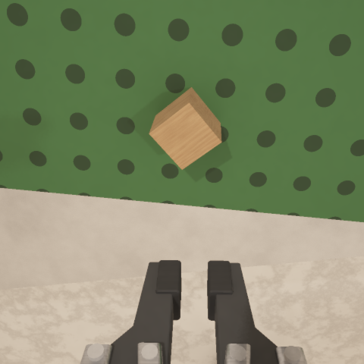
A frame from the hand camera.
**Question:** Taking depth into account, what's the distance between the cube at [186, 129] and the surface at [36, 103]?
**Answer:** 151 mm

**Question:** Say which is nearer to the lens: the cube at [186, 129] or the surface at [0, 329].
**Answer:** the cube at [186, 129]

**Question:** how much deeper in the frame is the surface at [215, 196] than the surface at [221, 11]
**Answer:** 91 mm

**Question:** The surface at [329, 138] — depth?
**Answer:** 353 mm

